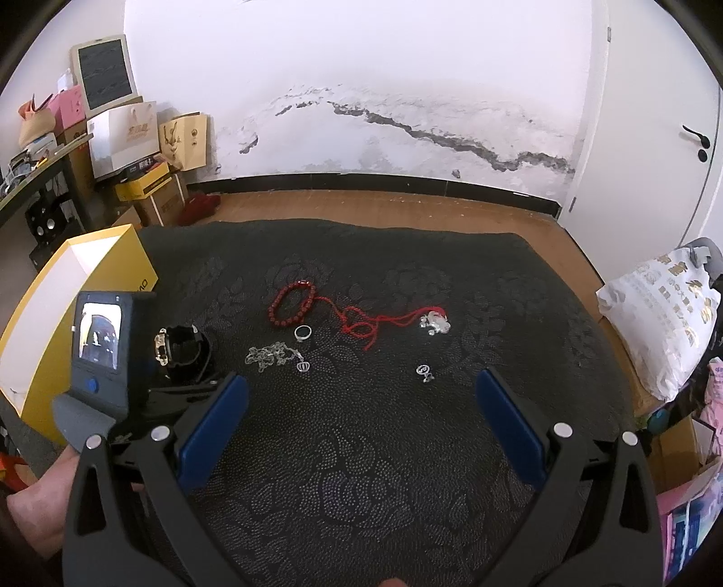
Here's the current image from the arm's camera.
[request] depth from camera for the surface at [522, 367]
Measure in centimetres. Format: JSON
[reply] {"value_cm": 27.5}
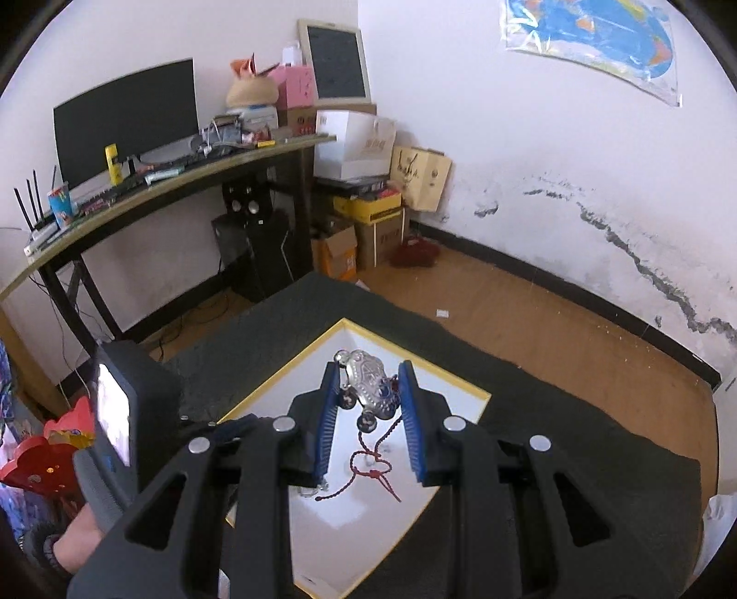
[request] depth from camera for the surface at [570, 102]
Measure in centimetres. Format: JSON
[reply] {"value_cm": 81.7}
